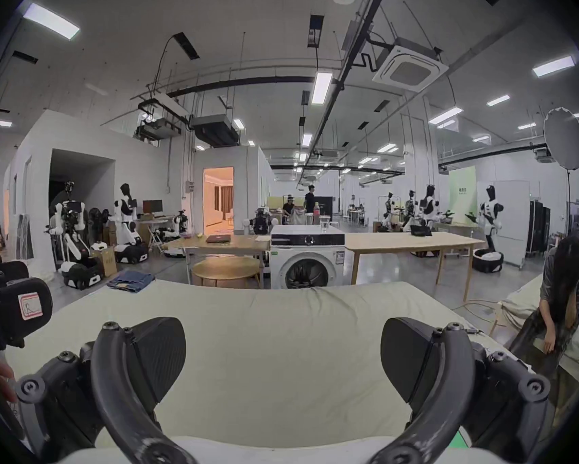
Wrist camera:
<question>Compute the depth of pixel (171, 234) in camera coordinates.
A: 3.45 meters B: 6.82 meters</question>
<answer>A</answer>
<question>Work out how far pixel (113, 234) is from the camera's viewpoint.
A: 3.35 meters B: 9.04 meters C: 2.04 meters D: 5.50 meters</question>
<answer>A</answer>
<question>From the camera's viewpoint, is pixel (201, 282) closer in than pixel (167, 142)?
A: Yes B: No</question>
<answer>A</answer>
<question>the depth at pixel (276, 382)?
A: 0.44 meters B: 0.29 meters</question>
<answer>A</answer>
<question>Compared with pixel (207, 186), is pixel (295, 189) farther from the camera?
A: Yes B: No</question>
<answer>A</answer>
